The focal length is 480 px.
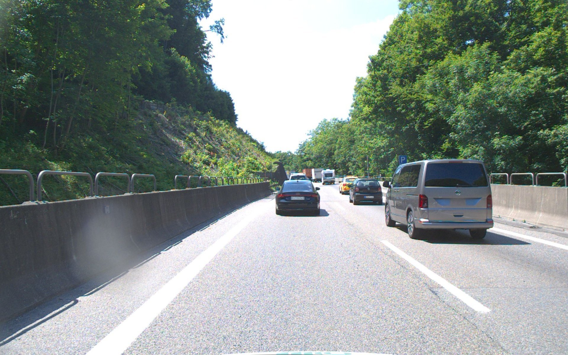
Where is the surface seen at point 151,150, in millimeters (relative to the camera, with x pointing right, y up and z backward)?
(-14277, 2392, -49886)

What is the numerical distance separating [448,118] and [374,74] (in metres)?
15.4

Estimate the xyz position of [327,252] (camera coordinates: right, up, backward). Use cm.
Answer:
(81, -156, -1005)

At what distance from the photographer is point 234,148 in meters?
71.5

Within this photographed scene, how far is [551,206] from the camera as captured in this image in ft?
48.5

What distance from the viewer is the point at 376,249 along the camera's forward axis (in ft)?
34.0

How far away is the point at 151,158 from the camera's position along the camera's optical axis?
46446 mm

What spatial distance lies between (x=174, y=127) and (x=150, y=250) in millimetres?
54458

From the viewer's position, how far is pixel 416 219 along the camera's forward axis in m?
11.5

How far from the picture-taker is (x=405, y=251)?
1021 centimetres

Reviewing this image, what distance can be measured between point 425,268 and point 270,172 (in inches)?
2339

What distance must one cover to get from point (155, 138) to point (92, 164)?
57.9 feet

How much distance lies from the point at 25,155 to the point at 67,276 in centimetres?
3366

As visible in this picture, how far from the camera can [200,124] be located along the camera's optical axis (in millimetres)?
75897

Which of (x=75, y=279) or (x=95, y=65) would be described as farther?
(x=95, y=65)

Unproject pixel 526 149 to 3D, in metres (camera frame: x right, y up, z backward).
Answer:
(17.16, 1.75, -34.41)

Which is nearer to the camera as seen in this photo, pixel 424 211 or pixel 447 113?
pixel 424 211

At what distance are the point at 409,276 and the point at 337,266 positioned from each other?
1.31 metres

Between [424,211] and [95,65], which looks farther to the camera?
[95,65]

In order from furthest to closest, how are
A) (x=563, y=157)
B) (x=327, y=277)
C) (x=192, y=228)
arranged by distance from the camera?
(x=563, y=157) → (x=192, y=228) → (x=327, y=277)

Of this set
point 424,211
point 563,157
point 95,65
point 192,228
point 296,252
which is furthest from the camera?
point 95,65

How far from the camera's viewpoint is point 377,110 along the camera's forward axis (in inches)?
1990

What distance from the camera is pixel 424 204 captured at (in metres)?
11.2
